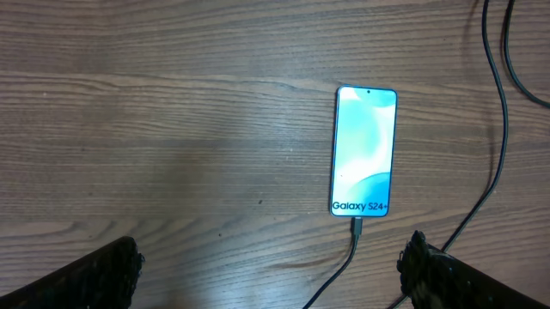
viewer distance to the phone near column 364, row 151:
339 mm
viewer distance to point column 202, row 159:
321 mm
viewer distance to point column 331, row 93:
336 mm
